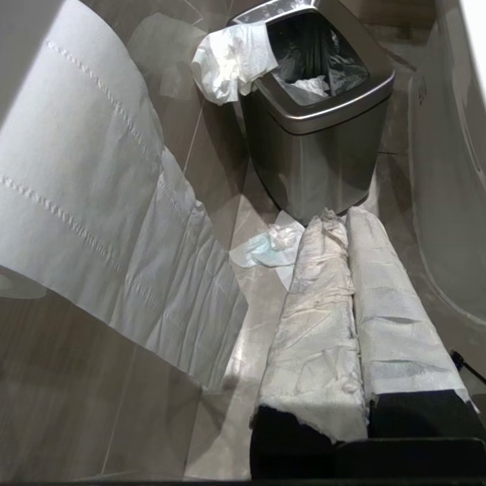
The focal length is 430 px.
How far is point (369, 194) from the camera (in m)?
0.856
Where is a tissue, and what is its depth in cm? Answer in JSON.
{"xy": [233, 59], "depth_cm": 57.3}
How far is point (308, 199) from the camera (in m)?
0.735
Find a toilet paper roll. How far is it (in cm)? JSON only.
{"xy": [25, 177], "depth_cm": 14.5}
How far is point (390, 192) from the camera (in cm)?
86.1
